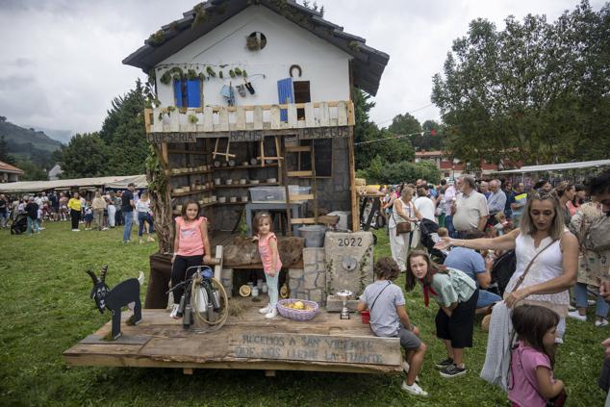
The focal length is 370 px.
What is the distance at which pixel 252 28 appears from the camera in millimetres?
8148

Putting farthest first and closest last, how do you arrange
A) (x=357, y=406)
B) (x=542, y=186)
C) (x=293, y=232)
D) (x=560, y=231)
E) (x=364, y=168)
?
(x=364, y=168)
(x=542, y=186)
(x=293, y=232)
(x=357, y=406)
(x=560, y=231)

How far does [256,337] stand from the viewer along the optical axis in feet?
13.1

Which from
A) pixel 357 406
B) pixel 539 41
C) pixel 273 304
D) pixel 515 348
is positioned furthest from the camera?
pixel 539 41

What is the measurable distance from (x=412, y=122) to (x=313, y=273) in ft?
254

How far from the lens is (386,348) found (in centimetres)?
381

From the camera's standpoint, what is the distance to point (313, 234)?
6.01 metres

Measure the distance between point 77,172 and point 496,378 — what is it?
46.2 metres

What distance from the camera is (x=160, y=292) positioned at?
6.36 metres

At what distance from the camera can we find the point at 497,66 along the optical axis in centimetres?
2412

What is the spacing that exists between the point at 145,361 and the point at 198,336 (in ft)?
2.07

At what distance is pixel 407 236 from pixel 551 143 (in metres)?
20.8

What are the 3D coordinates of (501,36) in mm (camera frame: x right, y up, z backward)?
(12604, 10725, -23875)

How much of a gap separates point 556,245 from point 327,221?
3830 millimetres

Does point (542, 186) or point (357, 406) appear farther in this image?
point (542, 186)

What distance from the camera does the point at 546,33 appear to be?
74.1 feet

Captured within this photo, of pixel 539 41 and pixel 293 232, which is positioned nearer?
pixel 293 232

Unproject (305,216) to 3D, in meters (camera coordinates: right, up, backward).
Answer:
(0.01, -0.27, -8.09)

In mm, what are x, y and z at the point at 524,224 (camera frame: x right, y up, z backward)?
(1998, -192, -3387)

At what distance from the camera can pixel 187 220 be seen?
18.1 ft

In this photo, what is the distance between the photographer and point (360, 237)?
5.80m

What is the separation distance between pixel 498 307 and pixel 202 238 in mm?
3925

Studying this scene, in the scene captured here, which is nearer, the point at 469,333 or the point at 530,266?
the point at 530,266
